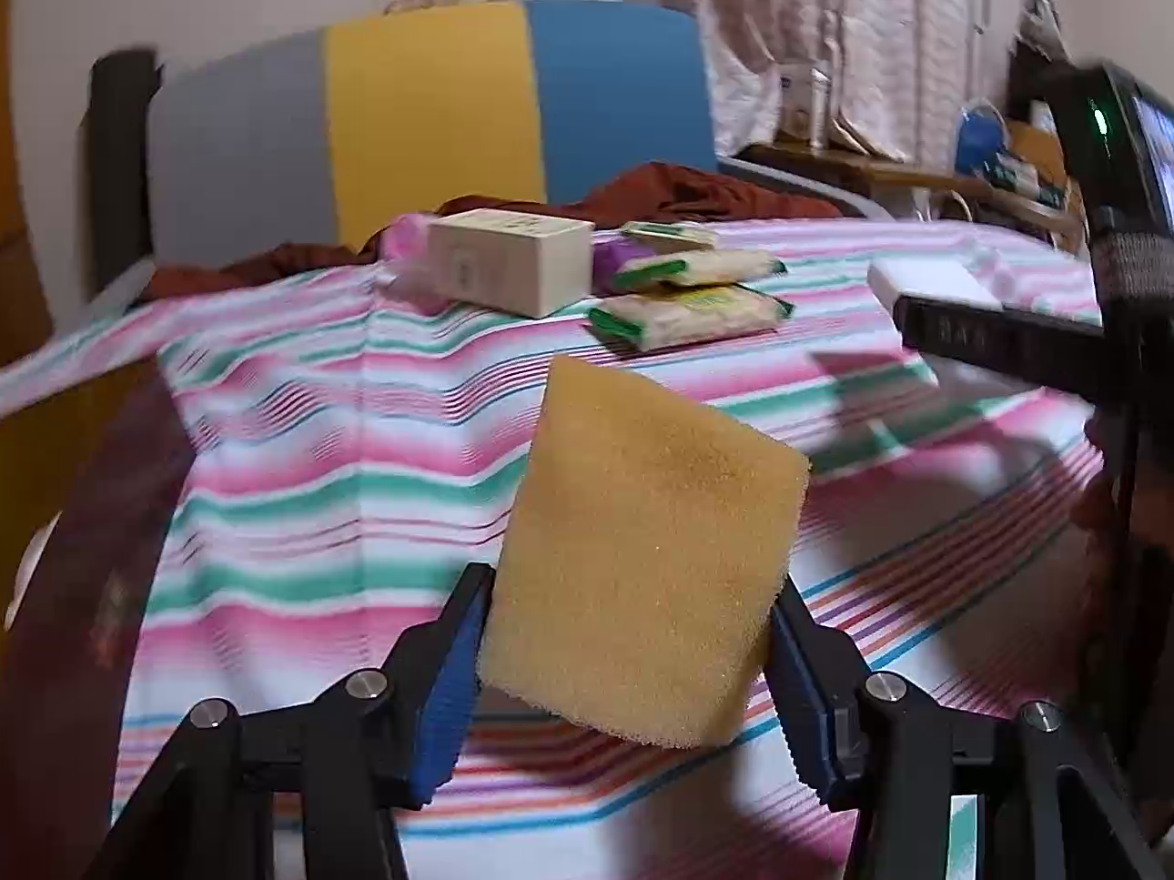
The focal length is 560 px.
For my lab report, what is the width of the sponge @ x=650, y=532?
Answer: 5.5 centimetres
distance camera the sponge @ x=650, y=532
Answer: 10.5 centimetres
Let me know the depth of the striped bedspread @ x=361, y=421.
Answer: 22.1 centimetres
